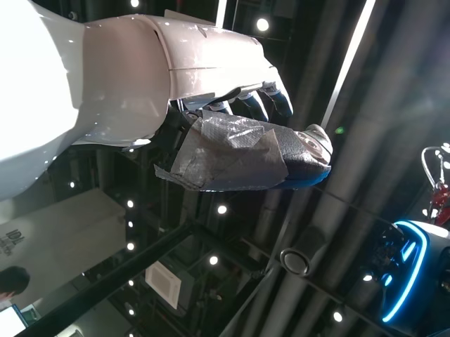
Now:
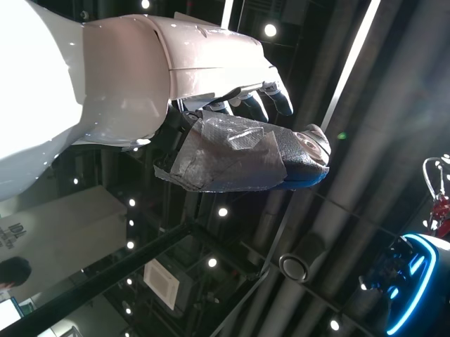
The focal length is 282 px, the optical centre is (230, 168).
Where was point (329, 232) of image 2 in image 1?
[329, 225]
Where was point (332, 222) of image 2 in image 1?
[332, 215]
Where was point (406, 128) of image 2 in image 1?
[401, 118]
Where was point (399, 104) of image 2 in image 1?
[393, 94]
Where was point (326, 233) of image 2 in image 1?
[326, 226]
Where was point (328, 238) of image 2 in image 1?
[328, 231]
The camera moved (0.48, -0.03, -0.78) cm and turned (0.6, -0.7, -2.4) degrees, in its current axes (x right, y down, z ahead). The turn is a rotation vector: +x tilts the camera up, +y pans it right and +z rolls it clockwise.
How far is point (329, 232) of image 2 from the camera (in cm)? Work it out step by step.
Same point in image 1: (329, 225)
Lens distortion: small
Without the rotation = (329, 225) rotated by (-0.6, 0.7, 2.4) degrees = (331, 233)
Parallax in x = 331 − 329 = 2 px, too small to triangulate
Estimated depth ≈ 209.9 cm
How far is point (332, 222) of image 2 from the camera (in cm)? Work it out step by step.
Same point in image 1: (332, 215)
Lens distortion: small
Without the rotation = (332, 215) rotated by (-0.6, 0.7, 2.4) degrees = (334, 223)
Parallax in x = 334 − 332 = 2 px, too small to triangulate
Estimated depth ≈ 206.2 cm
